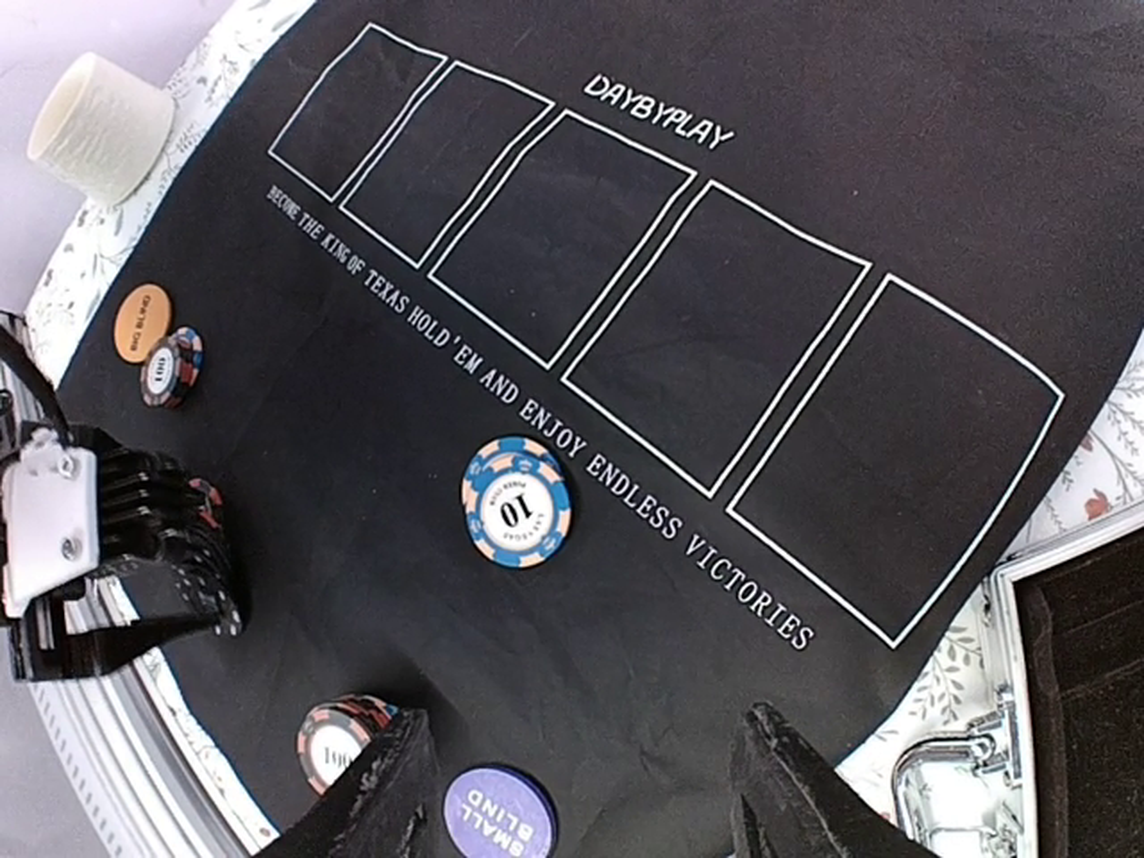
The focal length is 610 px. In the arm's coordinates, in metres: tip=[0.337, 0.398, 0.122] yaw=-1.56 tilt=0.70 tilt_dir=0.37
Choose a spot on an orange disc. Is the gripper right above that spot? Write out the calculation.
Orange disc: at (145, 313)
Spot straight below the gripper: (672, 644)
Error right in the image ~ -0.298 m
Error up in the image ~ 0.167 m
Image right, in the arm's axes = (cos(yaw), sin(yaw)) = (cos(-1.56), sin(-1.56)) = (0.011, -1.000)
Image up, in the arm's axes = (-sin(yaw), cos(yaw)) = (1.000, 0.011)
Move = error right * image right + error up * image up = -0.298 * (0.011, -1.000) + 0.167 * (1.000, 0.011) = (0.164, 0.300) m
Goal = tip + move = (0.337, 0.398) + (0.164, 0.300) = (0.501, 0.698) m
Distance to move = sqrt(0.164**2 + 0.300**2) = 0.342 m
Lined up (within 0.02 m)? 0.342 >= 0.02, so no
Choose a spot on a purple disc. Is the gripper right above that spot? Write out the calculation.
Purple disc: at (497, 814)
Spot straight below the gripper: (672, 644)
Error right in the image ~ -0.066 m
Error up in the image ~ -0.070 m
Image right, in the arm's axes = (cos(yaw), sin(yaw)) = (cos(-1.56), sin(-1.56)) = (0.011, -1.000)
Image up, in the arm's axes = (-sin(yaw), cos(yaw)) = (1.000, 0.011)
Move = error right * image right + error up * image up = -0.066 * (0.011, -1.000) + (-0.070) * (1.000, 0.011) = (-0.071, 0.065) m
Goal = tip + move = (0.337, 0.398) + (-0.071, 0.065) = (0.266, 0.463) m
Distance to move = sqrt((-0.071)**2 + 0.065**2) = 0.096 m
Lined up (within 0.02 m)? 0.096 >= 0.02, so no
